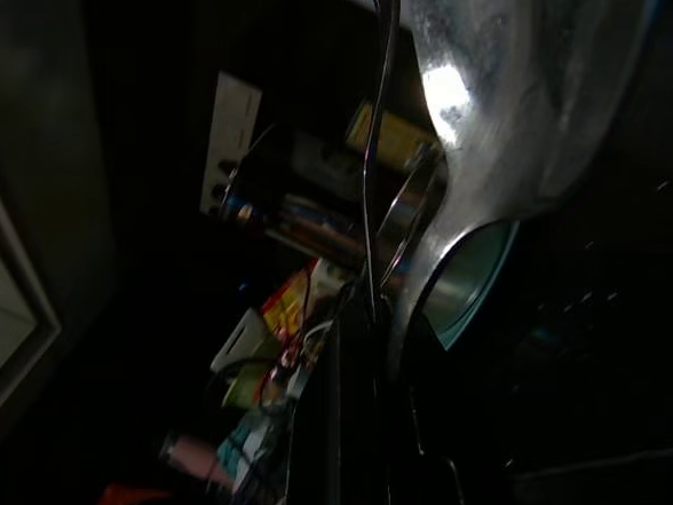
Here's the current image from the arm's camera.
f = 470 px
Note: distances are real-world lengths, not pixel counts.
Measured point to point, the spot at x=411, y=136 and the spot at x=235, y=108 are 485 millimeters apart.
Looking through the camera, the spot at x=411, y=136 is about 673 millimeters away.
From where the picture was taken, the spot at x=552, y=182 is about 70 millimeters away.
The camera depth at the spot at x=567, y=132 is 68 millimeters.
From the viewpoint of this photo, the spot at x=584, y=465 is 181 millimeters away.
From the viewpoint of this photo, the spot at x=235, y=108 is 998 millimeters away.
